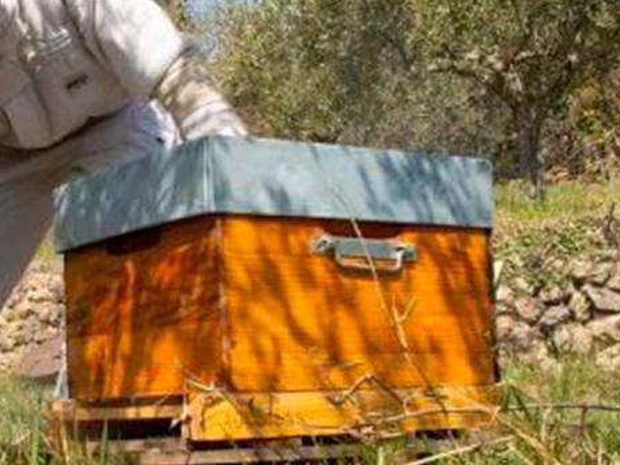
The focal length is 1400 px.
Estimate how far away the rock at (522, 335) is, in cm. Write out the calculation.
Edges: (496, 335), (543, 336)
Actual size ~ 30.3 cm
Size in pixels = sqrt((543 - 496)**2 + (336 - 335)**2) = 47 px
Distance from the camera = focal length * actual size / size in pixels = 1400 * 30.3 / 47 = 902.6 cm
